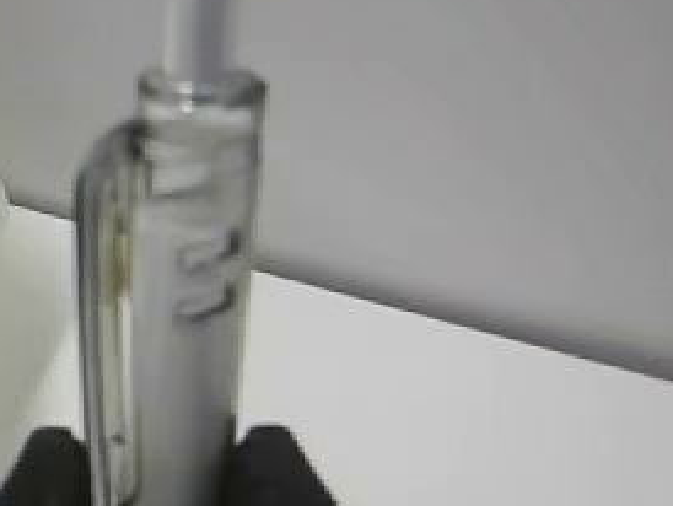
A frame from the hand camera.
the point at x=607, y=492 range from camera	0.324 m
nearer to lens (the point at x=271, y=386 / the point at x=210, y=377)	The point at x=210, y=377
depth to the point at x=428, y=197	0.360 m
